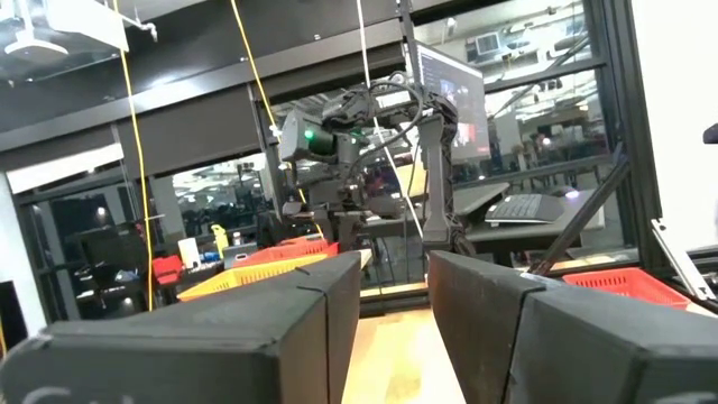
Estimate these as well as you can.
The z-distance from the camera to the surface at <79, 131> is 2753 mm.
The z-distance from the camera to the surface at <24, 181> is 2813 mm.
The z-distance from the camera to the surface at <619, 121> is 570 mm.
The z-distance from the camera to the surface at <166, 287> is 2104 mm.
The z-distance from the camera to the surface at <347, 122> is 583 mm.
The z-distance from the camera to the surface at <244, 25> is 2530 mm.
